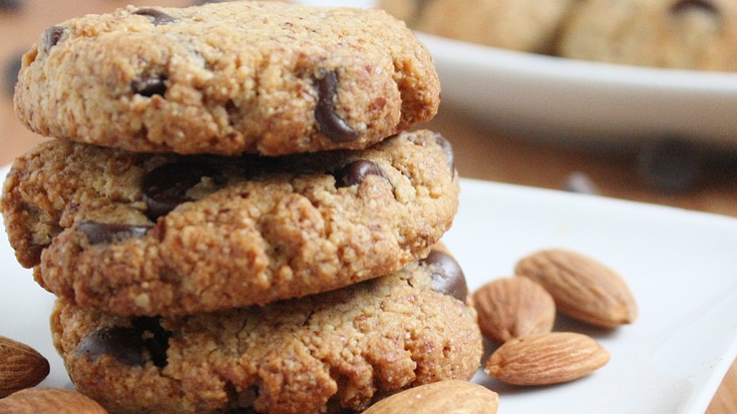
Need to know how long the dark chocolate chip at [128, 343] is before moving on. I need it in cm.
1.3
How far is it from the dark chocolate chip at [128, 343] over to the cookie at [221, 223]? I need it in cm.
2.5
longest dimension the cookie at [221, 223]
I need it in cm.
6.3
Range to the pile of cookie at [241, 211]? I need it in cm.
23.5
